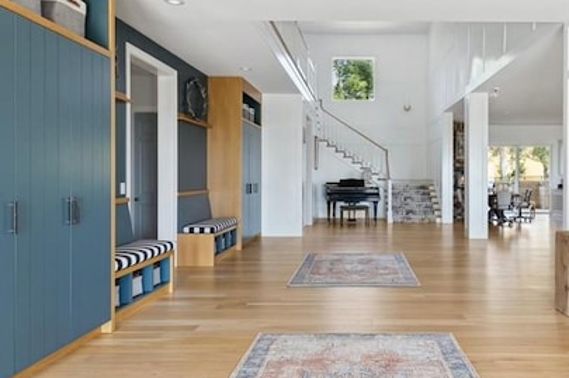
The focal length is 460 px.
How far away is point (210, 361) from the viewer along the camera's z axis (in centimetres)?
305

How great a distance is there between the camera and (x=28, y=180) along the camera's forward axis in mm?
2833

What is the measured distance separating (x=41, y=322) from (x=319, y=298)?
2.31 metres

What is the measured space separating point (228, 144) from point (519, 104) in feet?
21.3

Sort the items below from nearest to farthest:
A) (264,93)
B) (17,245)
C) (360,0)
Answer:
1. (17,245)
2. (360,0)
3. (264,93)

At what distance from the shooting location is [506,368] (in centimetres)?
268

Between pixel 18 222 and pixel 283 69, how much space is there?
4.58 meters

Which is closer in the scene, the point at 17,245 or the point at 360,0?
the point at 17,245

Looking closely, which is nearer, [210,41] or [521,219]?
[210,41]

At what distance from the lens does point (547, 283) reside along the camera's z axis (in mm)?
4679

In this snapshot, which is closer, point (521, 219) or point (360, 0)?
point (360, 0)

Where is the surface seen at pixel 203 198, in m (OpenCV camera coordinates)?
(-1.18, 0.14, 7.16)

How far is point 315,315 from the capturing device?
12.8 feet

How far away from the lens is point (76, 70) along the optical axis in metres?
3.27

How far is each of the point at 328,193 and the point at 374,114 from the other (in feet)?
11.2

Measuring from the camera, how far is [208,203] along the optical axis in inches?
290

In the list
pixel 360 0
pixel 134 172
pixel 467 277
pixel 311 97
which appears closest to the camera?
pixel 360 0

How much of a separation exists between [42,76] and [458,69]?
836 centimetres

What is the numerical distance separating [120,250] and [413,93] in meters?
11.1

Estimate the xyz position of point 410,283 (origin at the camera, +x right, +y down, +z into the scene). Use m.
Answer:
(1.38, 1.02, 4.88)

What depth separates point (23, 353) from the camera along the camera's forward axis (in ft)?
9.24

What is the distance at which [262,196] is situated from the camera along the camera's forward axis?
29.3 ft

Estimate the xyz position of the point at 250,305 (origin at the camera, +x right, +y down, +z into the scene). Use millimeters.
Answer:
(-284, 1058, 4289)
